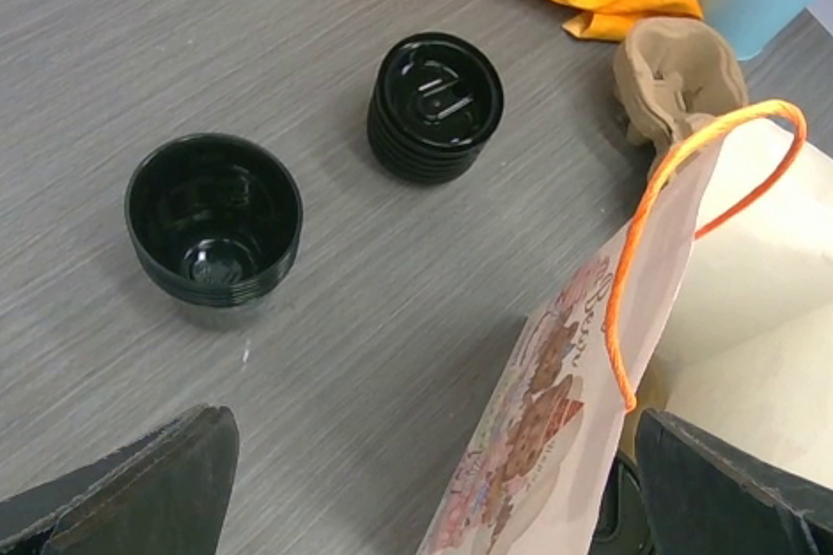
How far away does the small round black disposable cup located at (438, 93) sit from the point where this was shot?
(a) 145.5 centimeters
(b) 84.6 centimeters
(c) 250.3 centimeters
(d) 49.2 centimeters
d
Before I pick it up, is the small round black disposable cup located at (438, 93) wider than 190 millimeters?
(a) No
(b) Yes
a
